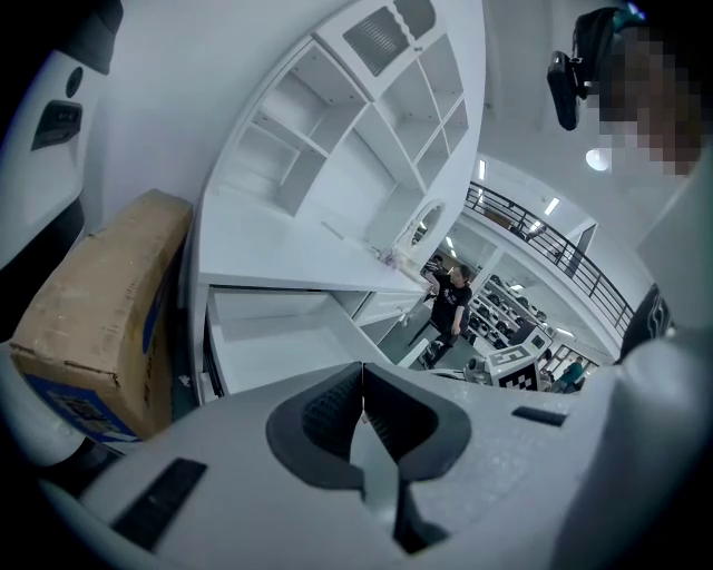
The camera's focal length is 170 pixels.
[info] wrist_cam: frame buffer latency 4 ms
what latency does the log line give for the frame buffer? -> the log gives a frame buffer latency of 4 ms.
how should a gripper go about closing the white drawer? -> push the middle of its front panel gently and straight in so it doesn't jam.
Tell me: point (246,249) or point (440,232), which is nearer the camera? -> point (246,249)
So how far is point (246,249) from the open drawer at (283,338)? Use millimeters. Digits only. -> 231
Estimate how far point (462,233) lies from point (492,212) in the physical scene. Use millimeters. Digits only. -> 1025
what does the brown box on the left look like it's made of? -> cardboard
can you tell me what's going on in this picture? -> a fisheye view past a black gripper shows a white desk with shelves and an open empty drawer, a brown box on the left, and a person in dark clothes standing further back.
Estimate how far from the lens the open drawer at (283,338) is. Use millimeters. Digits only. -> 364
